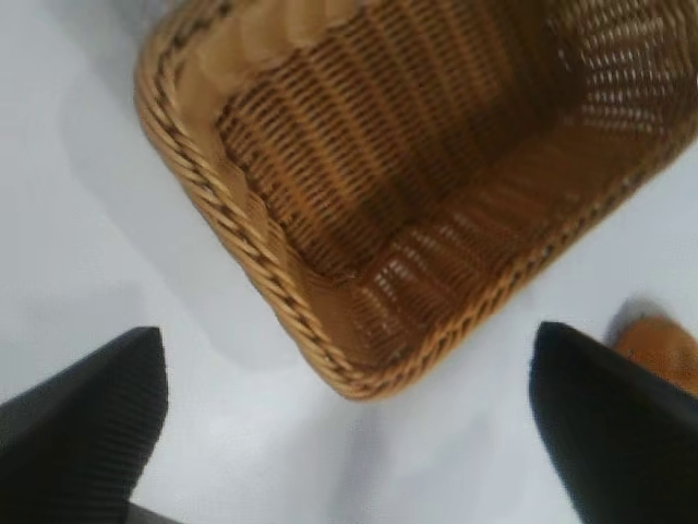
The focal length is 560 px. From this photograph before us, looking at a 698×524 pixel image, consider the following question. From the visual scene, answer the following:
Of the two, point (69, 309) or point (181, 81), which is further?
point (69, 309)

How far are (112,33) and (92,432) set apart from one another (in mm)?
246

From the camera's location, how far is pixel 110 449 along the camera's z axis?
0.096 meters

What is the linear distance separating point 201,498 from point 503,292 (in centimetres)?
22.6

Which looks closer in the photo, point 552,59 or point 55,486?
point 55,486

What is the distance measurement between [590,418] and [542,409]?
20mm

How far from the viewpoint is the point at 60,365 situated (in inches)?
11.83

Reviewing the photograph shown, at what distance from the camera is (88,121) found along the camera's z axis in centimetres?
28.2

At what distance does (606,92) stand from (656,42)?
0.038 m

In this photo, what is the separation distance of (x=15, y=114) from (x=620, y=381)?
287 millimetres

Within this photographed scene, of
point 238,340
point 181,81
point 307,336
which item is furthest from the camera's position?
point 238,340

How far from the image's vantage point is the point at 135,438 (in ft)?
0.347

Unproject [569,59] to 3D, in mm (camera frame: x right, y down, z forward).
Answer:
(133, -117, 344)

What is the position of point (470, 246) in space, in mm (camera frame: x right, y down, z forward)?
(65, -1, 311)

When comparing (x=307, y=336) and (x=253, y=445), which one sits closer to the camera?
(x=307, y=336)

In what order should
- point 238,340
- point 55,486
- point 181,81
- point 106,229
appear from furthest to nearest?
point 238,340 → point 106,229 → point 181,81 → point 55,486

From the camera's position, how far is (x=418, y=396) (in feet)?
1.285

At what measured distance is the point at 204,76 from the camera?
0.771 feet

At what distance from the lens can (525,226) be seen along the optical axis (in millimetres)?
300

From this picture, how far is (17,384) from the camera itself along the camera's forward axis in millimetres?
295

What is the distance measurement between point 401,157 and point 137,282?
166 millimetres

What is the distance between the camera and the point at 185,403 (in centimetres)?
33.0

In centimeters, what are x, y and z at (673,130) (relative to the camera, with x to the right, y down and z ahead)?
(17.0, -6.3, 29.8)
